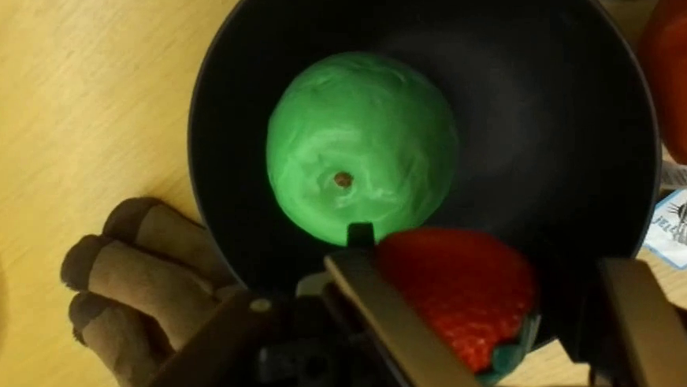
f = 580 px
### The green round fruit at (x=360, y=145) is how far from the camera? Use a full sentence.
The z-distance from the camera to the green round fruit at (x=360, y=145) is 206 millimeters.

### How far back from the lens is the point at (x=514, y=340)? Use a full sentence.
In this image, the depth of the point at (x=514, y=340) is roughly 135 millimeters.

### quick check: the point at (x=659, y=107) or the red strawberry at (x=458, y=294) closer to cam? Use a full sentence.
Comparing the point at (x=659, y=107) with the red strawberry at (x=458, y=294), the nearer to the camera is the red strawberry at (x=458, y=294).

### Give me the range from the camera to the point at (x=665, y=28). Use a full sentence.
Looking through the camera, the point at (x=665, y=28) is about 188 millimeters away.

